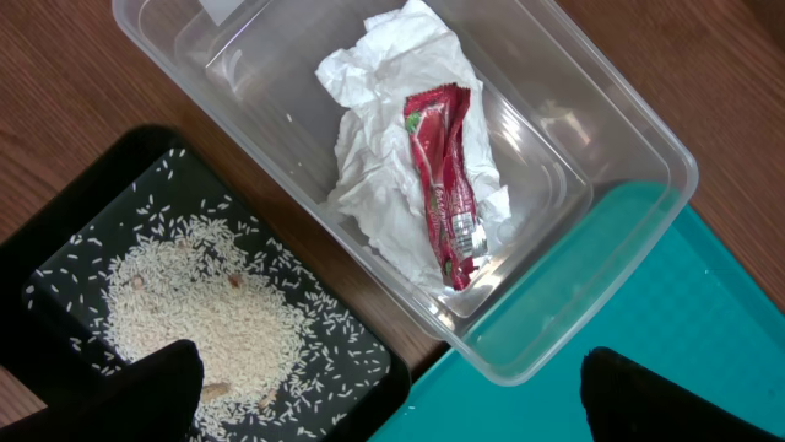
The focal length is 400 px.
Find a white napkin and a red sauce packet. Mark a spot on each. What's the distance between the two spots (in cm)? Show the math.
White napkin: at (405, 60), depth ~ 28.9 cm
Red sauce packet: at (434, 109), depth ~ 27.3 cm
Difference in the image plane ~ 4.5 cm
Depth difference = 28.9 - 27.3 = 1.6 cm
Distance = sqrt(difference in the image plane**2 + depth difference**2) = sqrt(4.5**2 + 1.6**2) = 4.8 cm
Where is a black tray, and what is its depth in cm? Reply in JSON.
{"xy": [151, 165], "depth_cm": 30.2}
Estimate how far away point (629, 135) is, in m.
0.260
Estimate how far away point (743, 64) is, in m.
0.366
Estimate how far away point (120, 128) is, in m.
0.303
